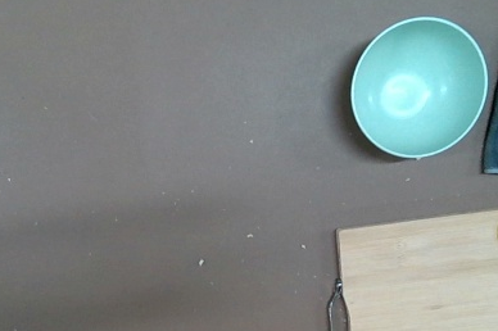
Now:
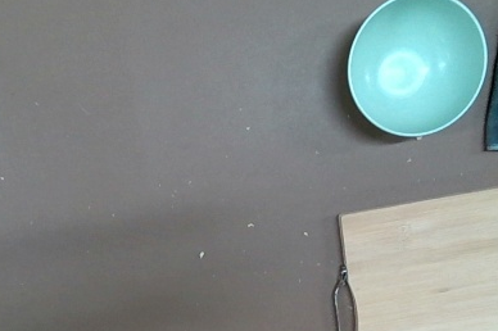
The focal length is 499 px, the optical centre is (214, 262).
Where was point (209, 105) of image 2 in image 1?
[215, 117]
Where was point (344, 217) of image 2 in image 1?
[342, 232]
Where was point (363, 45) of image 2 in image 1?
[368, 66]
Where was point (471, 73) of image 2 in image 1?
[472, 99]
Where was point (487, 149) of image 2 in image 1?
[484, 172]
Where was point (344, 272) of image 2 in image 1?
[339, 285]
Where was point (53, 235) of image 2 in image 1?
[56, 237]
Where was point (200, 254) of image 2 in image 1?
[200, 262]
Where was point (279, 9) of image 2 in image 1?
[287, 27]
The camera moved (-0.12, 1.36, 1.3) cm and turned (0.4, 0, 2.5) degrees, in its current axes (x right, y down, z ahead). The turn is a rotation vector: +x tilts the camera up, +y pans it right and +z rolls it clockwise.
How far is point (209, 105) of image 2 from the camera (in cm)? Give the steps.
Match in image 1: (215, 117)
Lens distortion: small
Without the rotation = (215, 117) rotated by (-0.4, 0, -2.5) degrees = (209, 121)
Disparity in y = 121 − 105 = 16 px
Pixels from centre = 121 − 262 = -141 px
Depth = (focal length × move down − pixels from centre × move ahead) ÷ disparity = (499 × 1.36 − (-141) × 1.3) ÷ 16 = (678.64 − (-183.3)) ÷ 16 = 861.94 ÷ 16 = 53.9 cm
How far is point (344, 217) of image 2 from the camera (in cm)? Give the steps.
Match in image 1: (342, 232)
Lens distortion: small
Without the rotation = (342, 232) rotated by (-0.4, 0, -2.5) degrees = (341, 230)
Disparity in y = 230 − 217 = 13 px
Pixels from centre = 230 − 262 = -32 px
Depth = (focal length × move down − pixels from centre × move ahead) ÷ disparity = (499 × 1.36 − (-32) × 1.3) ÷ 13 = (678.64 − (-41.6)) ÷ 13 = 720.24 ÷ 13 = 55.4 cm
